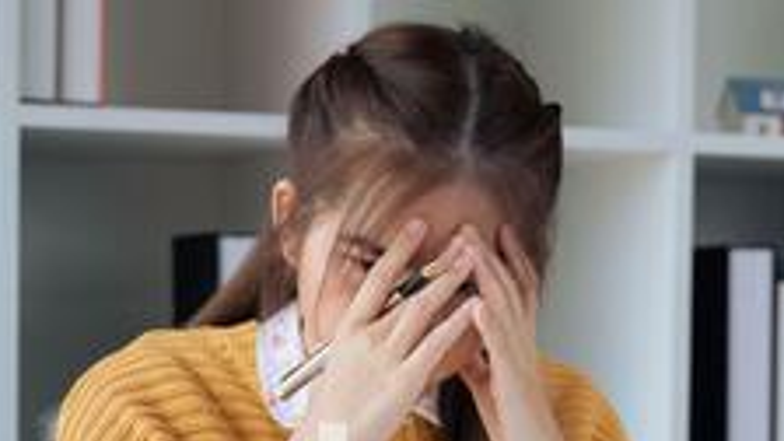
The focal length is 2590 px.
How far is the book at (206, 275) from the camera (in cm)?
263.5
